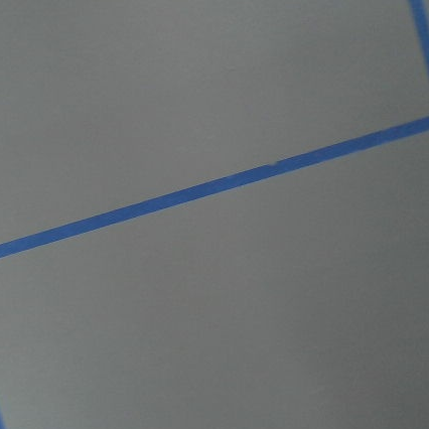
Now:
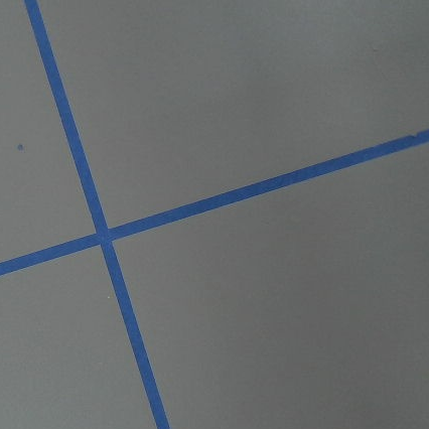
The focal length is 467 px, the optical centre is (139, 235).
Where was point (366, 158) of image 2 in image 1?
[217, 189]
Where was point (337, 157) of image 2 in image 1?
[187, 188]
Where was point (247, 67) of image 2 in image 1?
[91, 90]
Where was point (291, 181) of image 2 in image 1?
[137, 213]
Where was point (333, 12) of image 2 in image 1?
[186, 28]
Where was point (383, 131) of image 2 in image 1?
[237, 160]
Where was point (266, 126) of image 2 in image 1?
[111, 154]
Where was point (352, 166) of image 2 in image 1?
[203, 198]
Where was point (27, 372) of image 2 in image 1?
out of view
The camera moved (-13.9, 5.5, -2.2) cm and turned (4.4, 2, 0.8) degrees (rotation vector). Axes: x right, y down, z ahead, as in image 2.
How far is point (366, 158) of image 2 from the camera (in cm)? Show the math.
Same point in image 1: (217, 189)
Lens distortion: small
With the camera's turn undone = (217, 189) rotated by (-4.4, -2, -0.8) degrees = (200, 224)
Shift in x = 200 - 366 = -166 px
Pixels from centre = 200 - 139 = 61 px
Depth = (focal length · move right - pixels from centre · move ahead) / shift = (467 · (-13.9) - 61 · (-2.2)) / (-166) = (-6491.3 - (-134.2)) / (-166) = -6357.1 / (-166) = 38.3 cm
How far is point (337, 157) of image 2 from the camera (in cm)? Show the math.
Same point in image 1: (187, 188)
Lens distortion: small
With the camera's turn undone = (187, 188) rotated by (-4.4, -2, -0.8) degrees = (170, 224)
Shift in x = 170 - 337 = -167 px
Pixels from centre = 170 - 139 = 31 px
Depth = (focal length · move right - pixels from centre · move ahead) / shift = (467 · (-13.9) - 31 · (-2.2)) / (-167) = (-6491.3 - (-68.2)) / (-167) = -6423.1 / (-167) = 38.5 cm
